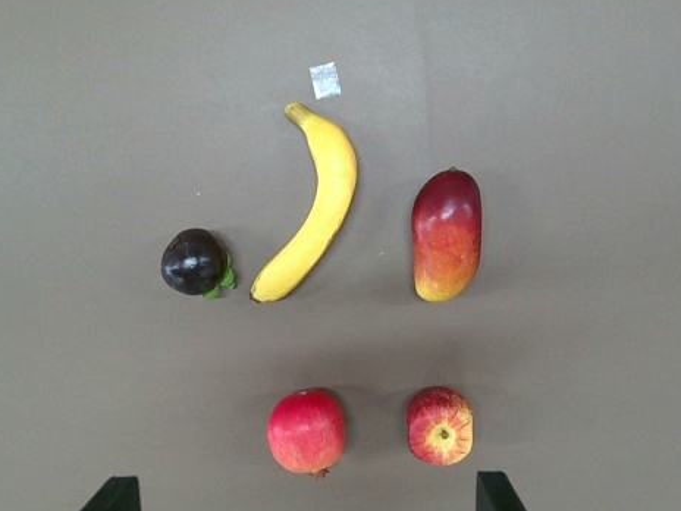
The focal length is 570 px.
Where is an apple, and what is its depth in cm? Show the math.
Pixel: (439, 413)
Endpoints: (439, 386), (439, 464)
Apparent size = 464 − 386 = 78 px
Actual size ≈ 7.2 cm
Depth = focal length × actual size / apparent size = 570 × 7.2 / 78 = 52.6 cm
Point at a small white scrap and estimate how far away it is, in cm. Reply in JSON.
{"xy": [325, 81], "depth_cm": 53.0}
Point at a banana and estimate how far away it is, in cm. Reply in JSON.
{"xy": [282, 273], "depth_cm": 53.6}
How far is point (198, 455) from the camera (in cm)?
61.3
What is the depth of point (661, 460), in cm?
58.8
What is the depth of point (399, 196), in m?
0.55
